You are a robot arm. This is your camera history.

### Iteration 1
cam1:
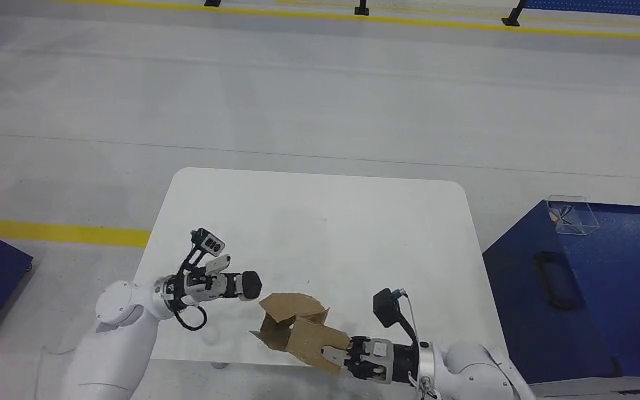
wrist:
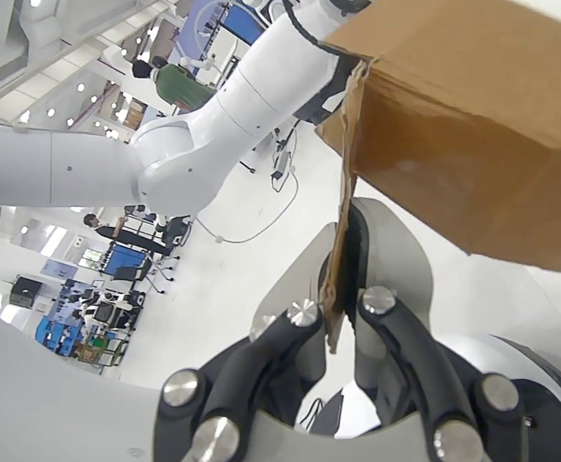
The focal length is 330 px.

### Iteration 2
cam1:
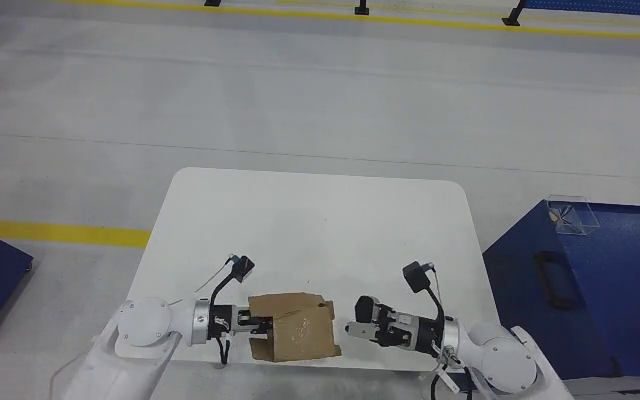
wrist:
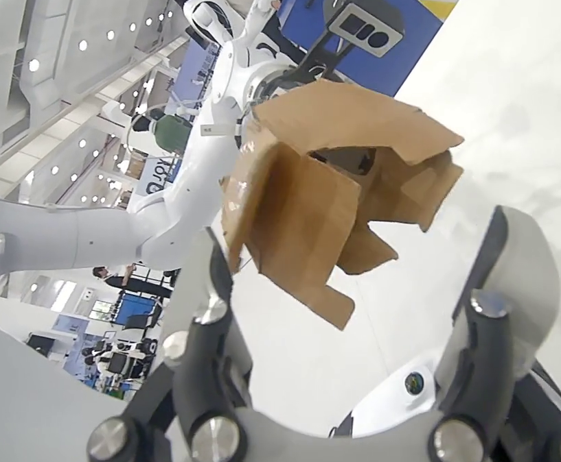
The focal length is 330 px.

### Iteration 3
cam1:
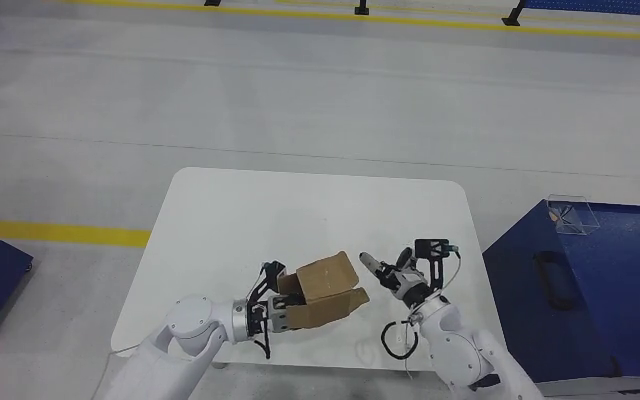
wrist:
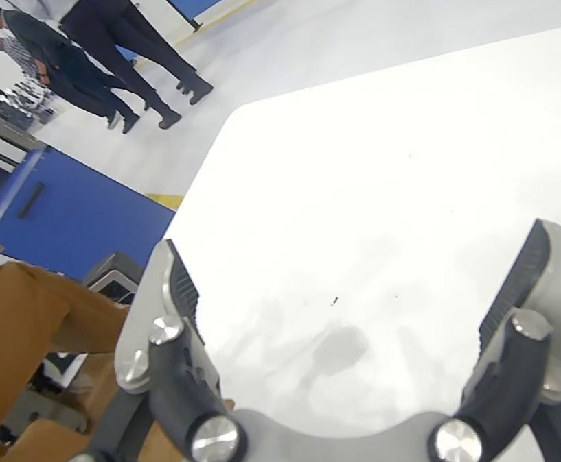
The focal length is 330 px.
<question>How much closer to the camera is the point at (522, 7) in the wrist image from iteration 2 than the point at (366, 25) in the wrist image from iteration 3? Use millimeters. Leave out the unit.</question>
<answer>1468</answer>
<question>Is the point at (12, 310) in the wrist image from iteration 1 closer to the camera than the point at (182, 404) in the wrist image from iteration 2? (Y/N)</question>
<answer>N</answer>
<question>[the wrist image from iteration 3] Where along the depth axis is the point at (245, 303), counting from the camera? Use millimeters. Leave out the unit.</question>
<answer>481</answer>
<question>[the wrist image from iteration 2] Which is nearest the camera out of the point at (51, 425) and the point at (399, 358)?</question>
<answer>point at (51, 425)</answer>
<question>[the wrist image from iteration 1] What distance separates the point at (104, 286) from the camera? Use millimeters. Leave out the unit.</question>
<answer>4720</answer>
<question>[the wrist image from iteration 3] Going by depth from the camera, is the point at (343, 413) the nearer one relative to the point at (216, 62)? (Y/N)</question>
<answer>Y</answer>
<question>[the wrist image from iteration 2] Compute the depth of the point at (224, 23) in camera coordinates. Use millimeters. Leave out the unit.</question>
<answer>2303</answer>
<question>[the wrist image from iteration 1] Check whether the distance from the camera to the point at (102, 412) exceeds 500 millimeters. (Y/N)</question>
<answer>N</answer>
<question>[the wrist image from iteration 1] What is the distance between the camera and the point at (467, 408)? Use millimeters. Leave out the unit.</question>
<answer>60</answer>
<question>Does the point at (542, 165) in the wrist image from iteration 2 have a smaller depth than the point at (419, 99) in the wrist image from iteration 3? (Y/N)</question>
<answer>Y</answer>
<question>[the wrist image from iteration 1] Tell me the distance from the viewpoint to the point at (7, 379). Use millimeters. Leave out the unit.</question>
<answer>254</answer>
